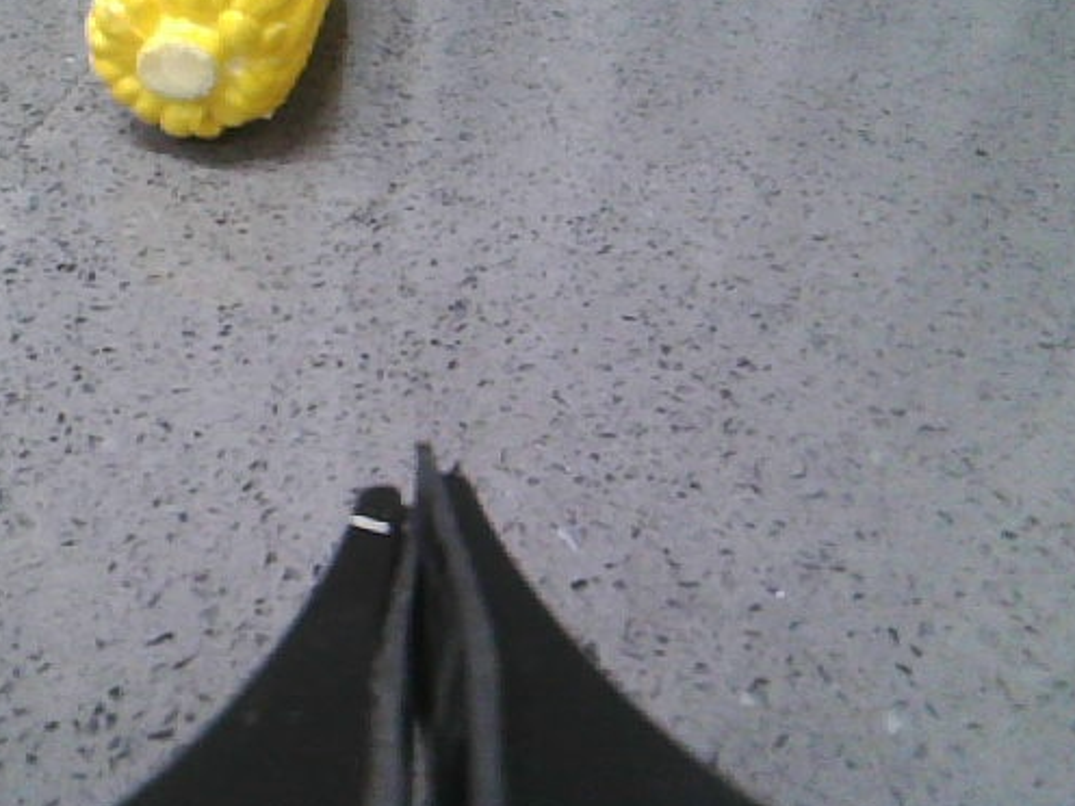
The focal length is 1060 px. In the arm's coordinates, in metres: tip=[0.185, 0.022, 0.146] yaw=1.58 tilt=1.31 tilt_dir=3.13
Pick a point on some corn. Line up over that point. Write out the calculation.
Corn: at (206, 9)
Going straight down, the gripper lands at: (416, 765)
Offset right in the picture ≈ -0.045 m
Offset up in the picture ≈ 0.145 m
Picture right, in the arm's axes = (cos(yaw), sin(yaw)) = (cos(1.58), sin(1.58)) = (-0.009, 1.000)
Picture up, in the arm's axes = (-sin(yaw), cos(yaw)) = (-1.000, -0.009)
Move = offset right × picture right + offset up × picture up = -0.045 × (-0.009, 1.000) + 0.145 × (-1.000, -0.009) = (-0.145, -0.046) m
New position = tip + move = (0.185, 0.022) + (-0.145, -0.046) = (0.040, -0.024) m
Distance to move = √((-0.145)² + (-0.046)²) = 0.152 m
Already lined up (within 0.02 m)? 0.152 ≥ 0.02, so no
